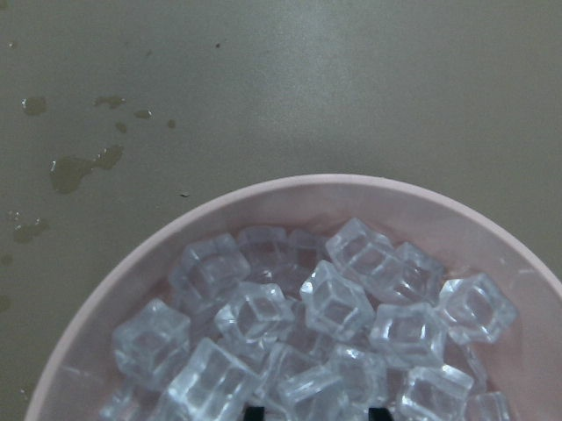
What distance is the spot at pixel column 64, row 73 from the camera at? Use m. Maybe 0.239 m.
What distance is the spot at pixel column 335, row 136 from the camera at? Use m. Maybe 0.248 m.
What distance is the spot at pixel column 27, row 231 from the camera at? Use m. Maybe 0.223 m.
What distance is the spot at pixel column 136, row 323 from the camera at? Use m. Maybe 0.156 m.
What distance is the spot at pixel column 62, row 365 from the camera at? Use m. Maybe 0.128 m.
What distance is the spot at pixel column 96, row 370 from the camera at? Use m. Maybe 0.146 m.
